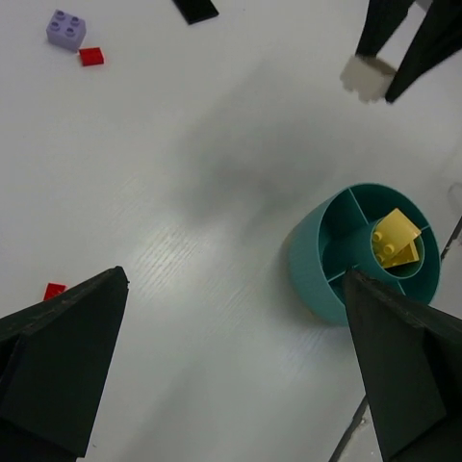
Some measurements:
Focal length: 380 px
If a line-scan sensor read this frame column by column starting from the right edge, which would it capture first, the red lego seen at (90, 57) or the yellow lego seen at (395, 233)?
the yellow lego

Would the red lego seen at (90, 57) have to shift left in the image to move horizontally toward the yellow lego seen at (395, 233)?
no

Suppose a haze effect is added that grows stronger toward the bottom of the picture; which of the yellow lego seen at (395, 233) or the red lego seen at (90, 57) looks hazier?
the yellow lego

